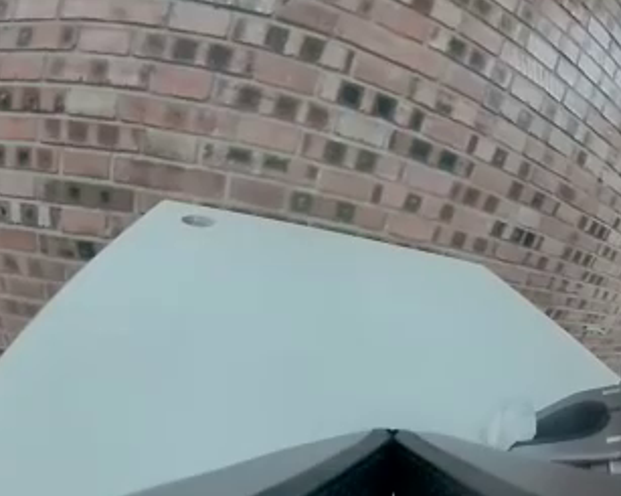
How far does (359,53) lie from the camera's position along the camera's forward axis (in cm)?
56.4

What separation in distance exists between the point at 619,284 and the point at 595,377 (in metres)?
1.095

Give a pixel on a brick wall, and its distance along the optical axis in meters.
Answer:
[308,7], 0.524 meters

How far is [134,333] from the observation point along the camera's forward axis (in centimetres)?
26.3

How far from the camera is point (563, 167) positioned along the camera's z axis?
0.690 meters

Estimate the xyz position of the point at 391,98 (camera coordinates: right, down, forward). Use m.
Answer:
(0.158, -0.320, 0.601)

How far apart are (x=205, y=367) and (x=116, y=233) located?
536mm

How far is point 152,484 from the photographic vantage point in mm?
144

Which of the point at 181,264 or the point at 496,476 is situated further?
the point at 181,264

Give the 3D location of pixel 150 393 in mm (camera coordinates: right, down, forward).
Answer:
(-122, 103, 207)

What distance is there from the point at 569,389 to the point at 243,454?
418 millimetres

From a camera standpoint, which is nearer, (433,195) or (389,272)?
(389,272)

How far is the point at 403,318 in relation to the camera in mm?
399

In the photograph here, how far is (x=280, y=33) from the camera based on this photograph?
0.539 m

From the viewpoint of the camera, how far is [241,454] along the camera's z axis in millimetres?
178

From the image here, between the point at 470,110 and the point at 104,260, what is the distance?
74.6cm

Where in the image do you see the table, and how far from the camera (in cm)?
(247, 353), 27.5 cm

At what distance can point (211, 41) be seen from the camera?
53.4cm

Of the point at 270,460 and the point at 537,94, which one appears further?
the point at 537,94
